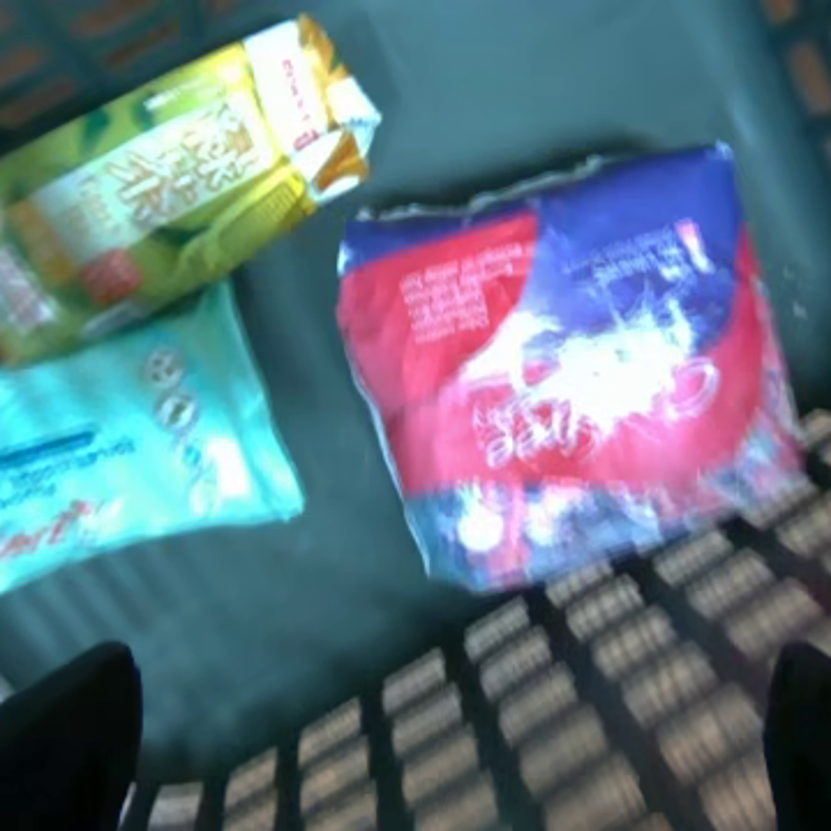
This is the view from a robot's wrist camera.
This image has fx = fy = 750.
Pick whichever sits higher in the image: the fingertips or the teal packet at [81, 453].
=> the teal packet at [81, 453]
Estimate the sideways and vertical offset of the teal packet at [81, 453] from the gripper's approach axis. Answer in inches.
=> 4.7 left; 1.9 down
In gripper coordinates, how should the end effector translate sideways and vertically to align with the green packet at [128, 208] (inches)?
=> 3.7 left; 1.2 up
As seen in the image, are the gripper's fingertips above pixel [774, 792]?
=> yes
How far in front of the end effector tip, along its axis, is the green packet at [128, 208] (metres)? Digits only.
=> 0.157
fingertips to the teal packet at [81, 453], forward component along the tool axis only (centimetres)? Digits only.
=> 14.6
